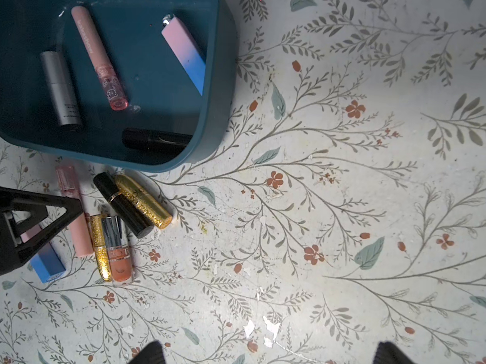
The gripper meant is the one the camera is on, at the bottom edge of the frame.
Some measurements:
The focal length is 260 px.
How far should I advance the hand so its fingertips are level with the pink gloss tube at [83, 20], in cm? Approximately 24.8 cm
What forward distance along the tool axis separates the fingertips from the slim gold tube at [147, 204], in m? Approximately 0.182 m
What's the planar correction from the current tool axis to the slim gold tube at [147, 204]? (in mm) 134 mm left; 28 mm down
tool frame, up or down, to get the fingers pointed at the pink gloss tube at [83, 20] Up
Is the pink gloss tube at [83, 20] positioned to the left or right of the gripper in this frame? Left
